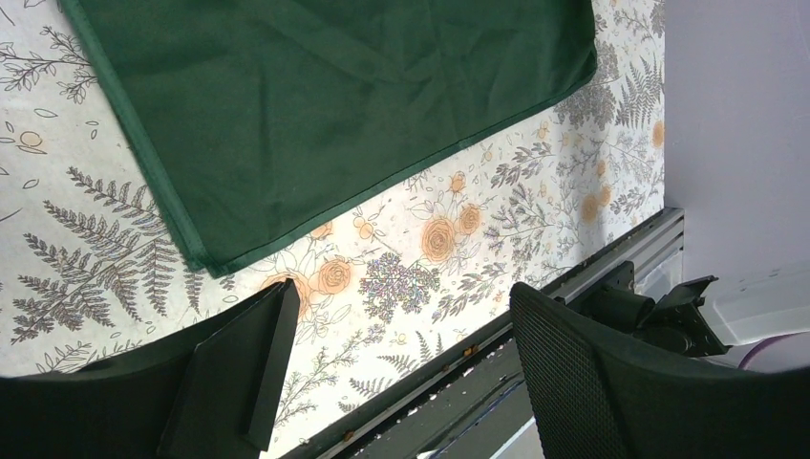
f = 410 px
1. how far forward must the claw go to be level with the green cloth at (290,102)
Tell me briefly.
About 157 mm along the axis.
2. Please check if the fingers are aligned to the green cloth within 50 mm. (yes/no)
no
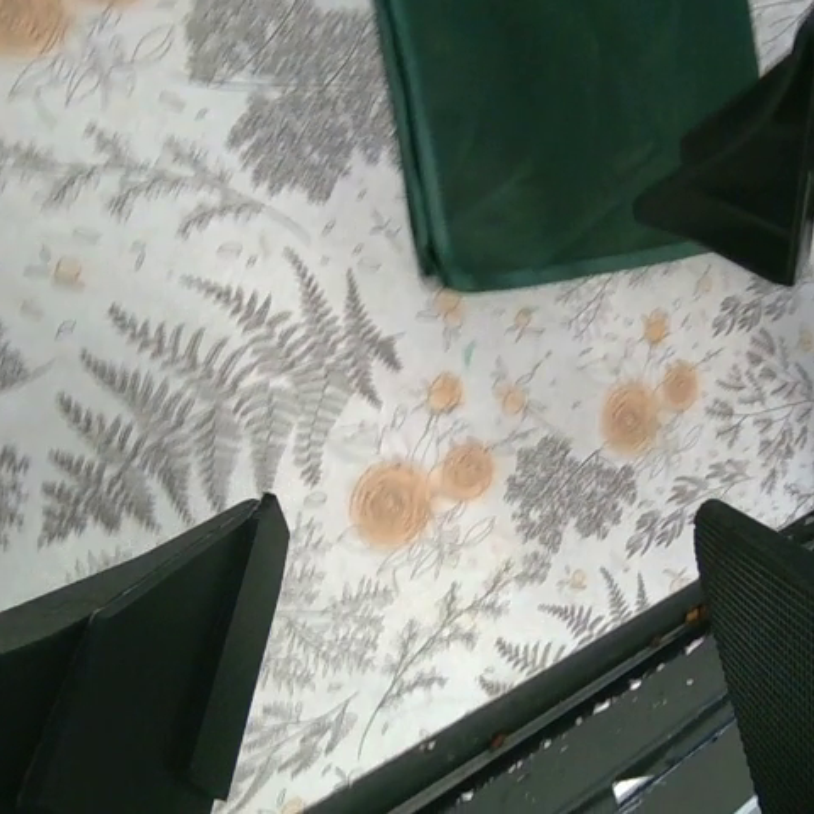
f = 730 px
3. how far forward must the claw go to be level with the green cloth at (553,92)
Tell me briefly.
About 281 mm along the axis.
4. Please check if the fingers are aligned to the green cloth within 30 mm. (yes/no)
no
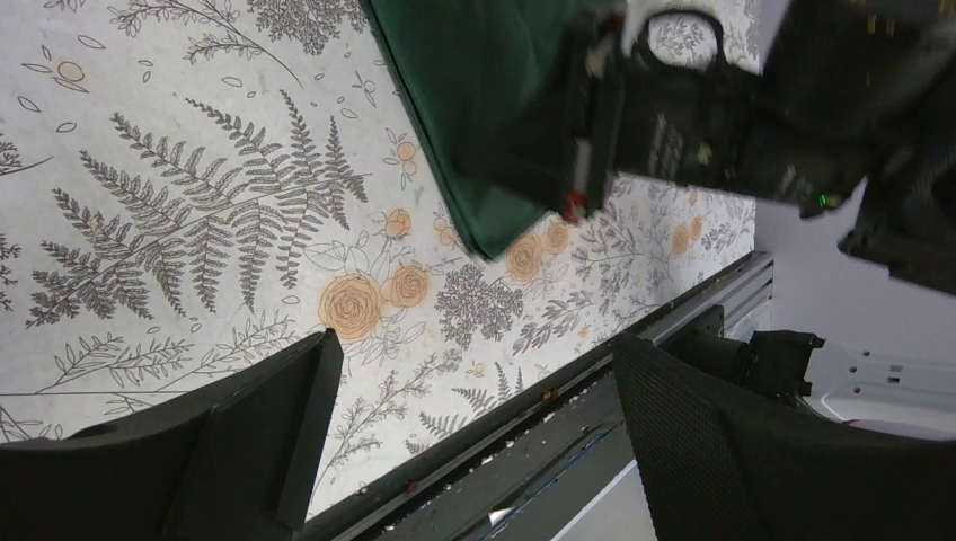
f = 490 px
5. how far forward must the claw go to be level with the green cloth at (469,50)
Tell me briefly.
About 229 mm along the axis.
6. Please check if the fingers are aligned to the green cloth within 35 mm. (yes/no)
yes
